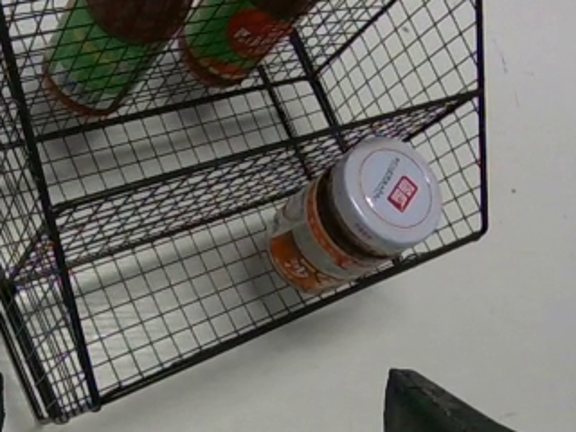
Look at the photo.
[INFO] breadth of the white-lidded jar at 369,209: 5.7 cm
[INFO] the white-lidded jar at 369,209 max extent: 10.5 cm
